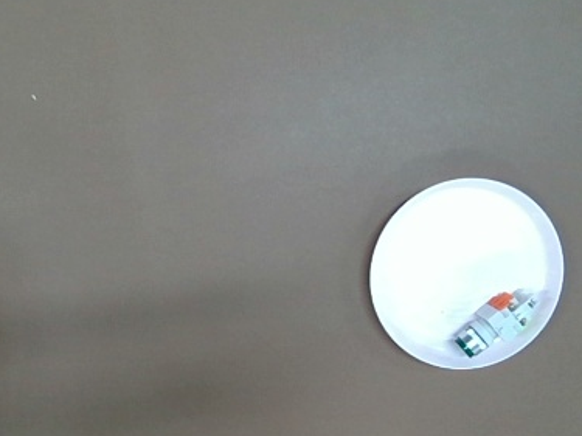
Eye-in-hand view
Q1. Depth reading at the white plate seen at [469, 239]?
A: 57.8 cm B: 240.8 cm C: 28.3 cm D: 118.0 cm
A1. A: 57.8 cm

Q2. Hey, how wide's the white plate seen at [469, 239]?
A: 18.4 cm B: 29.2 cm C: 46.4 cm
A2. A: 18.4 cm

